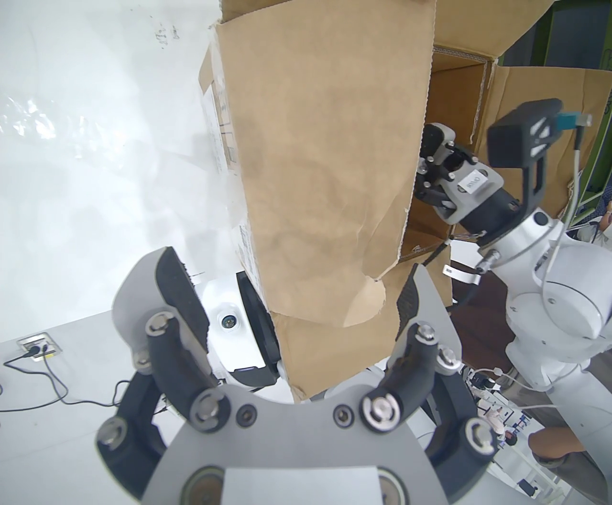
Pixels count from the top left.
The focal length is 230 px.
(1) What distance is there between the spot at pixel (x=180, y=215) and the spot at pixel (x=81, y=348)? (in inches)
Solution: ~42 in
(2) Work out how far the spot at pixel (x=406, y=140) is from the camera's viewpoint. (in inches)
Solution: Its depth is about 5 in.
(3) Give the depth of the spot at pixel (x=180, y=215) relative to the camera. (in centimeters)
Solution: Roughly 31 cm.
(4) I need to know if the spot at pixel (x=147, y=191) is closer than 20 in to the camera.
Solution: yes
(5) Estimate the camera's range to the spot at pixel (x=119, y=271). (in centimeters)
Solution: About 30 cm.
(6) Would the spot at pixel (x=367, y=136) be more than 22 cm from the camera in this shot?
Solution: no
